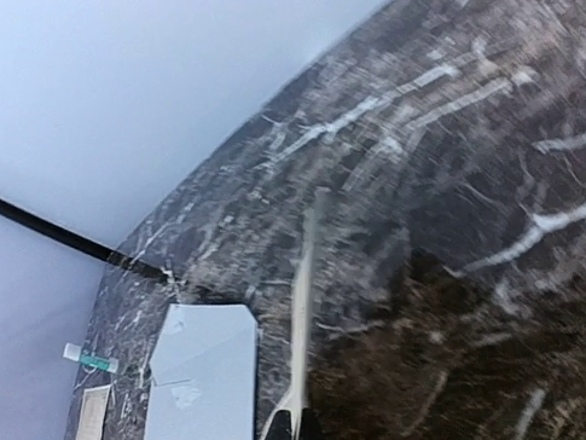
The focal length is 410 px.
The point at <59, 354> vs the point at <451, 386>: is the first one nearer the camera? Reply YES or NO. NO
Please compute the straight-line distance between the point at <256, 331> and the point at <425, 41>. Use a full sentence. The actual distance between the point at <256, 331> and the point at <425, 41> is close to 0.283 meters.
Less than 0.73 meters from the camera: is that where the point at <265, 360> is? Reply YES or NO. YES
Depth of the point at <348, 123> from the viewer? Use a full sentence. From the lens, the point at <348, 123> is about 0.358 meters away.
